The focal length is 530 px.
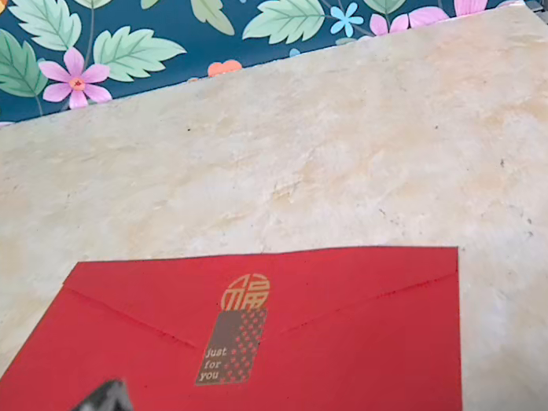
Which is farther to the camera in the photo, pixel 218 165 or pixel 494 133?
pixel 218 165

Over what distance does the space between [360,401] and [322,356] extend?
0.091 feet

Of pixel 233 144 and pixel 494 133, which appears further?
pixel 233 144

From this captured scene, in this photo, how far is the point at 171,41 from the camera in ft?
1.655

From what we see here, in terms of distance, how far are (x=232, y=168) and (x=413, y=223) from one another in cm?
14.0

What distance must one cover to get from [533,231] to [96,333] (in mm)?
234

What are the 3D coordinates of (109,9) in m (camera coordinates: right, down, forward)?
(-0.143, -0.166, 0.486)

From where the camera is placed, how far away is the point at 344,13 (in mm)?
490

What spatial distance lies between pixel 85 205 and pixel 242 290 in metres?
0.153

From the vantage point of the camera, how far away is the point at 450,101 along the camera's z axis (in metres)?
0.377

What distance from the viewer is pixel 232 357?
0.271m

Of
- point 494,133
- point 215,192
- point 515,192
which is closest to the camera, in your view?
point 515,192

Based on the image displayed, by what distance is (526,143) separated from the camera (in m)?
0.320

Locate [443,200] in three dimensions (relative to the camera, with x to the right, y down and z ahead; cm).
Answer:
(10.2, -0.3, 30.6)

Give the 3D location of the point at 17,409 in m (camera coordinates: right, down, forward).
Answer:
(-0.112, 0.083, 0.287)

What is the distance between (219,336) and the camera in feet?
0.926

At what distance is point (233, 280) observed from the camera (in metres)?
0.306

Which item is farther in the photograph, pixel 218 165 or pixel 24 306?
pixel 218 165

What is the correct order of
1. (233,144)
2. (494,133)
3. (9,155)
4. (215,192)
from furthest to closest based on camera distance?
(9,155) > (233,144) > (215,192) > (494,133)

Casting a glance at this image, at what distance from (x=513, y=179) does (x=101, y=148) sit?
315mm

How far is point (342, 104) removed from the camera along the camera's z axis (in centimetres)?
40.6

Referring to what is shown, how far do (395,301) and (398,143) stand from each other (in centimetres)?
12.4

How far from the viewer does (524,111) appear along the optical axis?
1.125ft
